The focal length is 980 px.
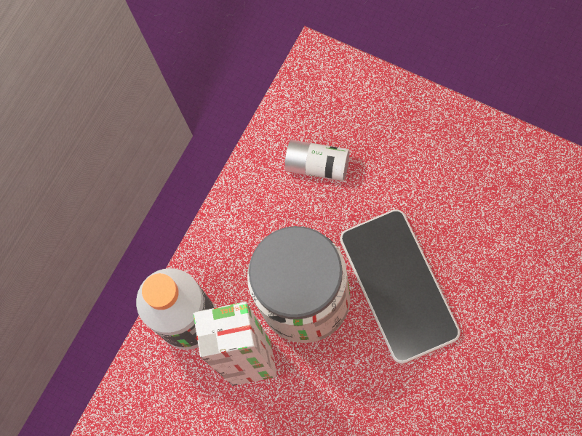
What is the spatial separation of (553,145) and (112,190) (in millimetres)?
771

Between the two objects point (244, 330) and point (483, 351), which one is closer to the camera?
point (244, 330)

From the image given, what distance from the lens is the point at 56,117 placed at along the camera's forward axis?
1.273 metres

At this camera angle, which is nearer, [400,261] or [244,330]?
[244,330]

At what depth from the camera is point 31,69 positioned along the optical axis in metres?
1.166

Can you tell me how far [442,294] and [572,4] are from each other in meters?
1.001

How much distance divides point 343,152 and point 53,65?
0.427m

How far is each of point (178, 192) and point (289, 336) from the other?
32.94 inches

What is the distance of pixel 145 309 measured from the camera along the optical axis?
0.878 meters

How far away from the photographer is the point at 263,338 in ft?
2.933

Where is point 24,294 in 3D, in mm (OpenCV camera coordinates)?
(-385, 111, 1420)

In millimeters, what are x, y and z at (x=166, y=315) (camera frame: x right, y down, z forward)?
(-110, 86, 870)

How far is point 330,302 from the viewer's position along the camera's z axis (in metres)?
0.862

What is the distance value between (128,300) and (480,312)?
0.864 m

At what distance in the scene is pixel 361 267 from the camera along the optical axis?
0.973m

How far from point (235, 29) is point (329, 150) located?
89.0 centimetres

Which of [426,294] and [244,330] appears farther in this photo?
[426,294]

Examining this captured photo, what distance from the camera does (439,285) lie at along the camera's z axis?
3.180ft

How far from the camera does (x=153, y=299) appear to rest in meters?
0.852

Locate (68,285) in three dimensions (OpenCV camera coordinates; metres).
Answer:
(-0.352, 0.107, 1.550)

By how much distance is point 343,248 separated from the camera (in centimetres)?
98.9
